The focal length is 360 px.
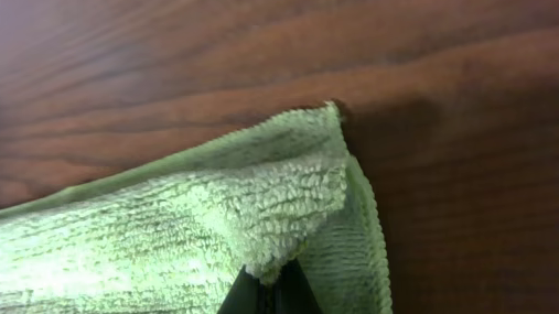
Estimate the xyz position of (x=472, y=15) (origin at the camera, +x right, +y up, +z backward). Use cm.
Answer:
(5.6, 4.1, -10.5)

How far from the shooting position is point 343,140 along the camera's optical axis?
0.117 meters

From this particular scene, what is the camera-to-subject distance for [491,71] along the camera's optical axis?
0.101 metres

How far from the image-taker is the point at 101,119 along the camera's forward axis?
18.3 centimetres

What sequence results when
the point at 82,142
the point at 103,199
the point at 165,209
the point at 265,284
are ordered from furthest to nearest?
the point at 82,142 > the point at 103,199 > the point at 165,209 > the point at 265,284

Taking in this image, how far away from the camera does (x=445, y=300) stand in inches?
3.94

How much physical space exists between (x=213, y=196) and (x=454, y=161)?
3.03 inches

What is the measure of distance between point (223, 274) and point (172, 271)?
0.080ft

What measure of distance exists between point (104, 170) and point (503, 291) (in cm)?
17.1

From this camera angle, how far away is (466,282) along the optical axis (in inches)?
3.87

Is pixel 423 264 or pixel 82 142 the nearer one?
pixel 423 264

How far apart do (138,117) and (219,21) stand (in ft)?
0.198

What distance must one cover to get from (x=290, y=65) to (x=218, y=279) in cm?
8.2

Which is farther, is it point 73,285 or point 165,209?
point 73,285

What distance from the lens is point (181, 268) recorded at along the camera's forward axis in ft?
0.444

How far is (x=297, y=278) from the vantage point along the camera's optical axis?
0.255 feet

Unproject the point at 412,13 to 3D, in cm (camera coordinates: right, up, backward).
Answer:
(4.2, 4.5, -11.3)

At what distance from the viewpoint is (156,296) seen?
0.465 ft

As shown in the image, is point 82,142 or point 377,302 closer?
point 377,302

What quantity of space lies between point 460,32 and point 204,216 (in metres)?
0.102

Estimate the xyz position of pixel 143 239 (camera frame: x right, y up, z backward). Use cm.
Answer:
(-5.6, -3.4, -14.5)

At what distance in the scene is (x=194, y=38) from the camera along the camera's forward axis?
0.158 m

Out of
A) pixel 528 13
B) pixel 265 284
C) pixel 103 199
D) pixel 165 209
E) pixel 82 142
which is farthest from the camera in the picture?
pixel 82 142
